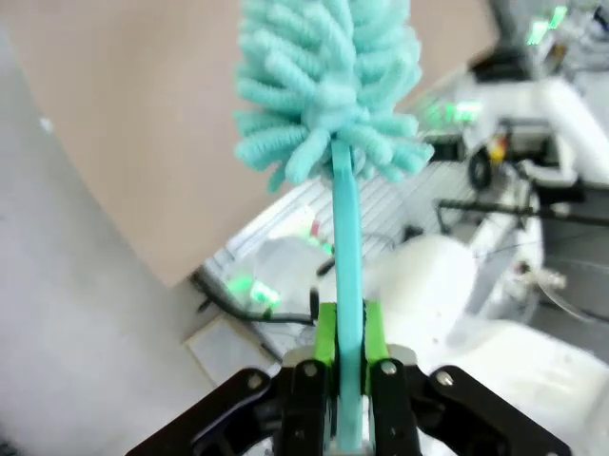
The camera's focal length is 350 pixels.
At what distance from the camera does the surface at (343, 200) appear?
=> 12.6 cm.
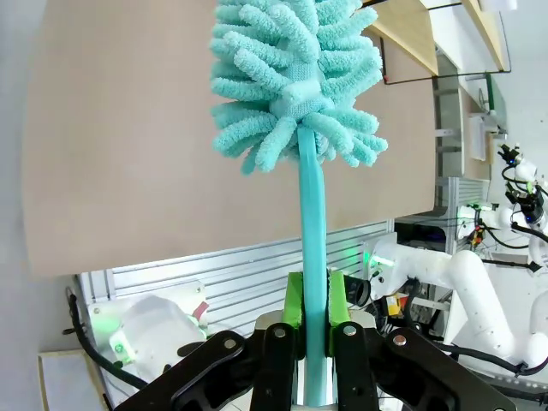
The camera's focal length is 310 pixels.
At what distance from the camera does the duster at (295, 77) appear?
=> 12.0 cm.
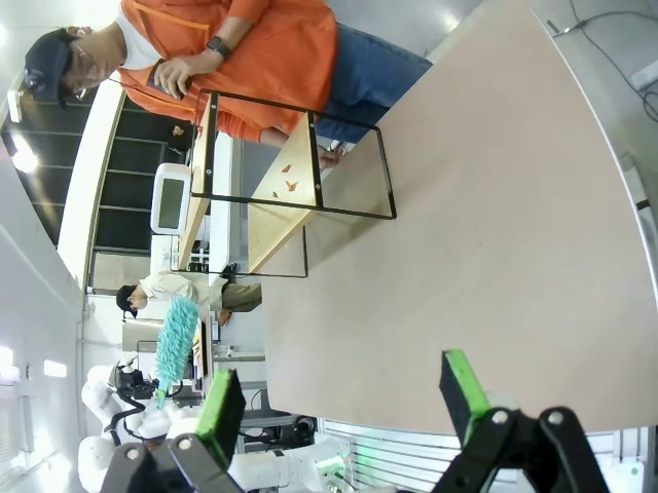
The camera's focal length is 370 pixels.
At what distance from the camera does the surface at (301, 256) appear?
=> 102.9 cm.
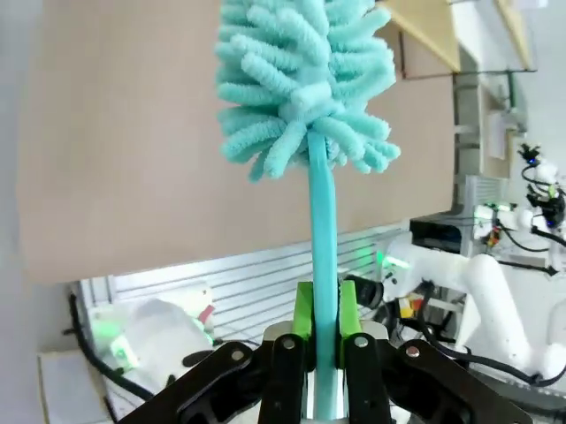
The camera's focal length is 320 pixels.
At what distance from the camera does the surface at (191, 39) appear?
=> 38.5 cm.
